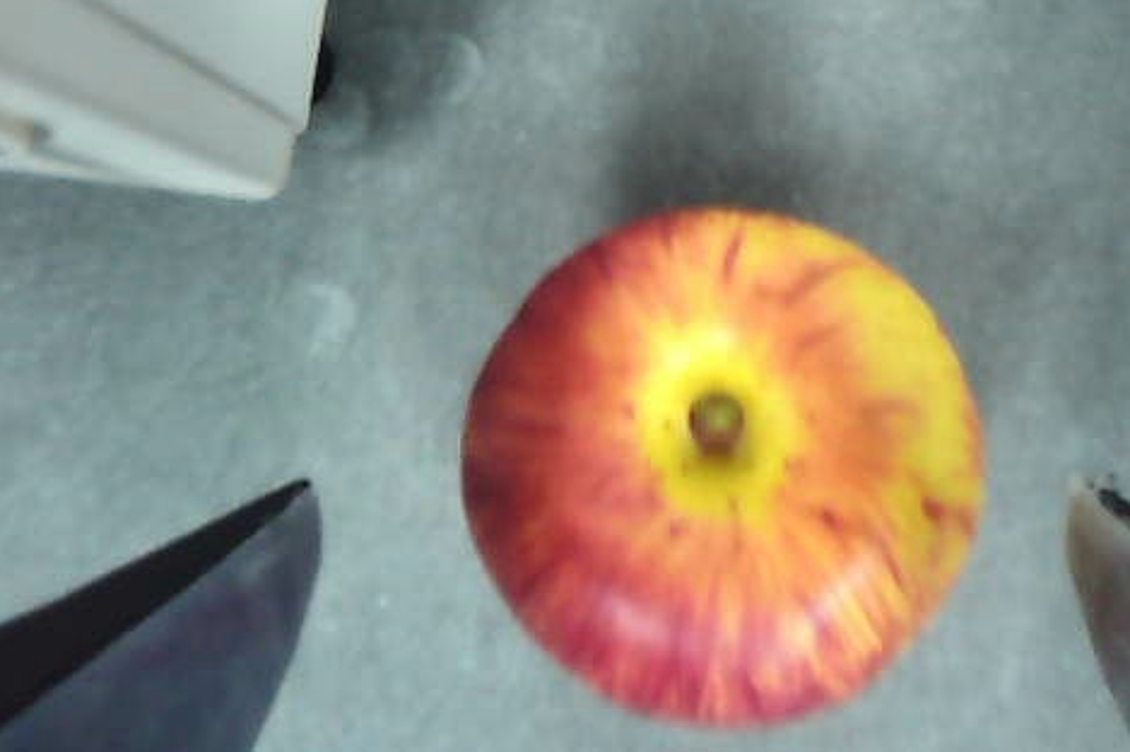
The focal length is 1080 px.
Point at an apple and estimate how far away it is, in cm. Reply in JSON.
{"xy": [721, 456], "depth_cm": 14.5}
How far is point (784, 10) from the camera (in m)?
0.211
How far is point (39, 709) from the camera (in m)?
0.080
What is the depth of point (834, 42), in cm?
20.9
